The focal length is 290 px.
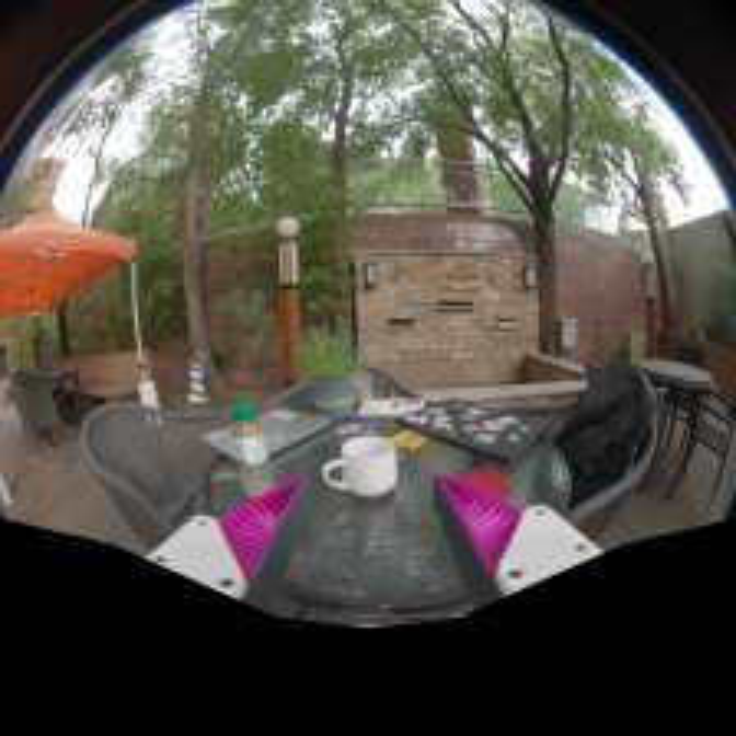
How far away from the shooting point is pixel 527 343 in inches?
157.65

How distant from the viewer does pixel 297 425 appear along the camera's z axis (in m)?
0.771

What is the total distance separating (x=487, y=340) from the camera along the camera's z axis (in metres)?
3.925

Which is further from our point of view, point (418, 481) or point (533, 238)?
point (533, 238)

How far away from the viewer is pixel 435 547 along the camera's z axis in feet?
1.040

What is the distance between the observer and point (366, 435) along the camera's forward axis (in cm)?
72.8

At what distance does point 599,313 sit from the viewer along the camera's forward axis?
12.928 feet

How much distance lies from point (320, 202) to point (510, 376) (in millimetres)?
3597

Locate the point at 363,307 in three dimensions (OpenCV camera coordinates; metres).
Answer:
(-0.066, -0.762, 3.627)

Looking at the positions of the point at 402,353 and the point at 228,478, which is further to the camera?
the point at 402,353

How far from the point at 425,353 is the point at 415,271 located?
1.113 meters

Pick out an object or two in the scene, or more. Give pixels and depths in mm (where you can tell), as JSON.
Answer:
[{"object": "small clear bottle", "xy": [248, 435]}, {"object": "orange umbrella", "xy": [57, 257]}, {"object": "round glass worktop", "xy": [346, 543]}, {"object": "mesh chair", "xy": [146, 468]}, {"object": "dark chair", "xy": [609, 435]}, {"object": "post", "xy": [290, 297], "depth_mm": 2573}]

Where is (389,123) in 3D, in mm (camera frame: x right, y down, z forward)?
(311, -3597, 3065)

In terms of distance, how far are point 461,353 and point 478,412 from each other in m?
3.295

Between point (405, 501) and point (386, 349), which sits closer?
point (405, 501)

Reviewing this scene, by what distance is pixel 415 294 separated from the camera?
144.89 inches

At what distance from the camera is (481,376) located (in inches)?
157.75

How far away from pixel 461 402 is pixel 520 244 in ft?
13.250
